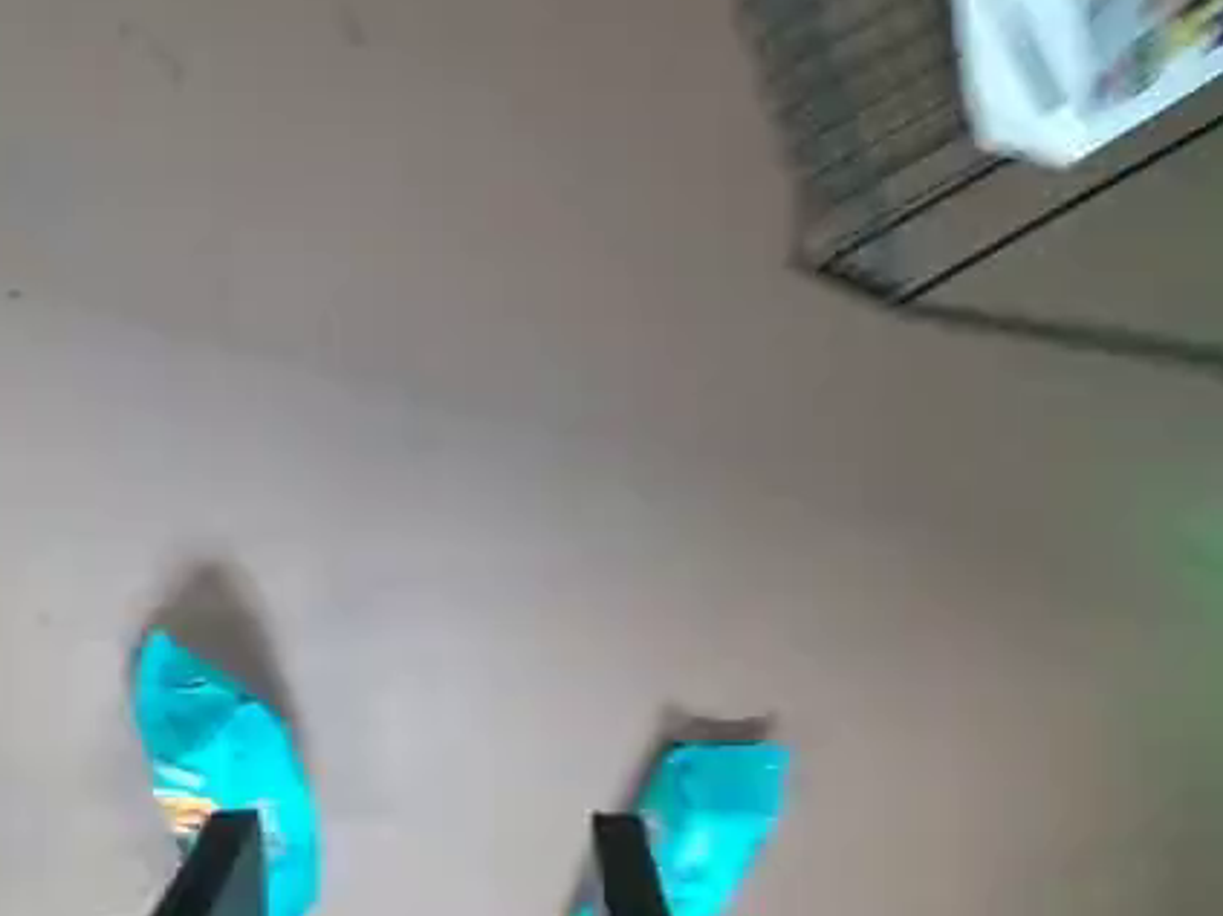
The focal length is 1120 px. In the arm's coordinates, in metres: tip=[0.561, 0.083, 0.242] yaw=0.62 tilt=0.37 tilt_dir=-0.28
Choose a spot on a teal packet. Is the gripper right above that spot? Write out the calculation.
Teal packet: pixel (221, 752)
Spot straight below the gripper: (296, 356)
Error right in the picture ≈ -0.038 m
Error up in the picture ≈ -0.118 m
Picture right, in the arm's axes = (cos(yaw), sin(yaw)) = (cos(0.62), sin(0.62)) = (0.814, 0.581)
Picture up, in the arm's axes = (-sin(yaw), cos(yaw)) = (-0.581, 0.814)
Move = error right × picture right + error up × picture up = -0.038 × (0.814, 0.581) + (-0.118) × (-0.581, 0.814) = (0.038, -0.118) m
New position = tip + move = (0.561, 0.083) + (0.038, -0.118) = (0.599, -0.035) m
Distance to move = √(0.038² + (-0.118)²) = 0.124 m
Lined up (within 0.02 m)? 0.124 ≥ 0.02, so no
